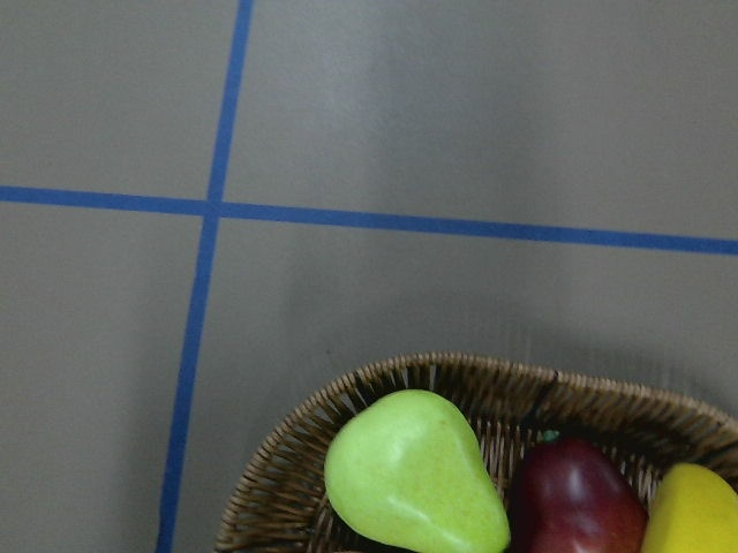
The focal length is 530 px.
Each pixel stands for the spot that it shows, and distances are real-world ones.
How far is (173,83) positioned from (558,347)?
278 mm

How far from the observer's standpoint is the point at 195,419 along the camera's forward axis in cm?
29.9

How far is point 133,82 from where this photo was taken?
326 mm

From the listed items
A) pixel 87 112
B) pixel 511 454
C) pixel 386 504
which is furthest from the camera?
pixel 87 112

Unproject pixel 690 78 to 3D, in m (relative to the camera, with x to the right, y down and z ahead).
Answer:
(0.198, -0.121, 0.327)

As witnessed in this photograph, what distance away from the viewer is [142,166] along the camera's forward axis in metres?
0.319

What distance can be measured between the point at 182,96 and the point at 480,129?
0.182m

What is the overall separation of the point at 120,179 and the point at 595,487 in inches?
11.97

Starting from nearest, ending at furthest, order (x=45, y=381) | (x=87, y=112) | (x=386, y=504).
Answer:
(x=386, y=504) < (x=45, y=381) < (x=87, y=112)

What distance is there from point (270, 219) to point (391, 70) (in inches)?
4.65

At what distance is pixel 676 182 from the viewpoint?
0.318 m

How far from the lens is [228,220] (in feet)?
1.029

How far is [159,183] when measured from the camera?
31.7cm

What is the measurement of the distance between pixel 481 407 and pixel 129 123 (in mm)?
262

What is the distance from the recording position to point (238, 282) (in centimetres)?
30.9

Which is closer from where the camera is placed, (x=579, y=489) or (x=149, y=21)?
(x=579, y=489)

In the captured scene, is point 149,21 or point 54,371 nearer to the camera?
point 54,371

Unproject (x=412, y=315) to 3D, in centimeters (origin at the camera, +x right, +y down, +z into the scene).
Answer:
(2.5, 2.3, 30.5)

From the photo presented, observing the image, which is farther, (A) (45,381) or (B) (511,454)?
(A) (45,381)

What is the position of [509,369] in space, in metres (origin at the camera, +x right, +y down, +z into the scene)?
(0.063, 0.043, 0.242)

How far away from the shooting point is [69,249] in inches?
12.28

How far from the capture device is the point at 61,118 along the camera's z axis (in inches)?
12.70

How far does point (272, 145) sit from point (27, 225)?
152 millimetres
